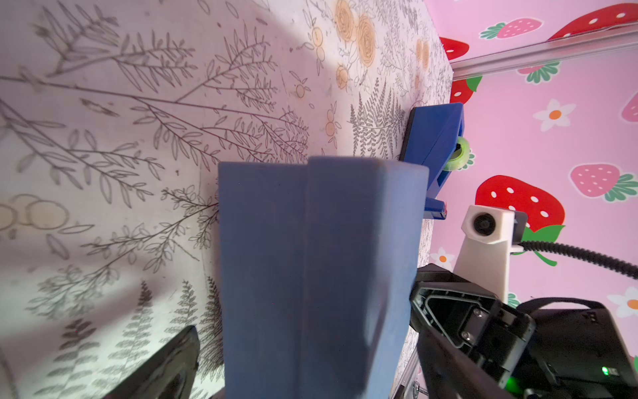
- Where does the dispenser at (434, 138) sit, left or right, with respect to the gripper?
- The side of the gripper that the dispenser at (434, 138) is on is the right.
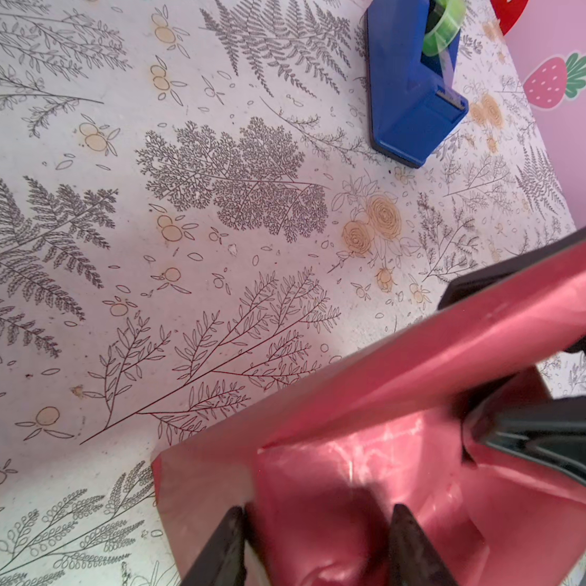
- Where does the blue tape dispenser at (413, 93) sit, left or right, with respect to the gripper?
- The side of the gripper that the blue tape dispenser at (413, 93) is on is the right.
